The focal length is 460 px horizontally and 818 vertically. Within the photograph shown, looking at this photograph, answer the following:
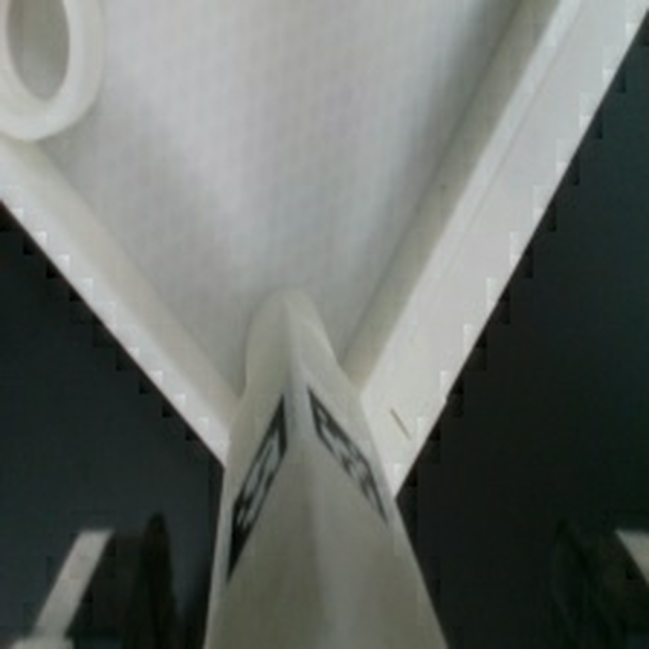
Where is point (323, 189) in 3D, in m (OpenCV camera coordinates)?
(-0.002, -0.028, 0.178)

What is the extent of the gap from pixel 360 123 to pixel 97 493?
13.3 cm

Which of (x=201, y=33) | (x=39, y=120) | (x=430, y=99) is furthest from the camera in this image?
(x=430, y=99)

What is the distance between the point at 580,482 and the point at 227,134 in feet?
0.64

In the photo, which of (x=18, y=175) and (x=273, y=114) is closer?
(x=18, y=175)

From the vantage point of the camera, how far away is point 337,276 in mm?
185

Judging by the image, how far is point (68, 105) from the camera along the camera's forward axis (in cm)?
13.4

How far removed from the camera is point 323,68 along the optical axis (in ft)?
0.56

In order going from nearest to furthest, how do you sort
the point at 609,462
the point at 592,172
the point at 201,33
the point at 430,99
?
1. the point at 201,33
2. the point at 430,99
3. the point at 592,172
4. the point at 609,462

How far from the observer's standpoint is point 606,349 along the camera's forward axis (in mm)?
220

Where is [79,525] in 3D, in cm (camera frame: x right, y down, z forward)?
(-9.9, 4.6, 18.3)

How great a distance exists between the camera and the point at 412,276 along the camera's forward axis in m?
0.17

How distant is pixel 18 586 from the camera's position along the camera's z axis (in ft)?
0.60

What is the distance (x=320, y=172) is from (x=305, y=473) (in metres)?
0.11

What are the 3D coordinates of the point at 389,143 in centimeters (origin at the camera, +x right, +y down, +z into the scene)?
(2.4, -3.9, 18.0)

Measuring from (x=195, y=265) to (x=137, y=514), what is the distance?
6.4 cm

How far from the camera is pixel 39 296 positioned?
6.54 inches

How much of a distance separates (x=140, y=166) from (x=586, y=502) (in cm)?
22.6

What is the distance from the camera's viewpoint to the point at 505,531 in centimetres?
22.6

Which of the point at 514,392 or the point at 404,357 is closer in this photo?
the point at 404,357

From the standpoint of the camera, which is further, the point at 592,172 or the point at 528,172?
the point at 592,172

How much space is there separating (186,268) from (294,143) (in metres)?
0.05

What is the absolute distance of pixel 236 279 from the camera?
177 millimetres
